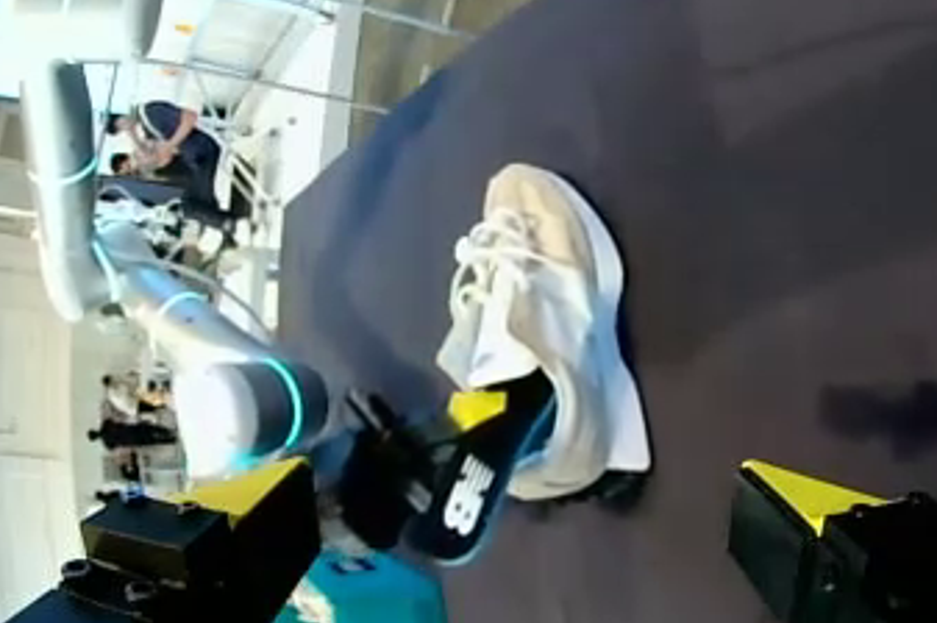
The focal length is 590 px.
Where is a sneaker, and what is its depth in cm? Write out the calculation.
Pixel: (540, 265)
Edges: (508, 168), (557, 495)
Apparent span = √((557 − 508)² + (495 − 168)²) = 331 px
Actual span ≈ 26.7 cm
Distance = focal length × actual span / apparent span = 590 × 26.7 / 331 = 47.6 cm
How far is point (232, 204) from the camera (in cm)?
370.1
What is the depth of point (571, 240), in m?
0.446
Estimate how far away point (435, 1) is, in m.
2.520
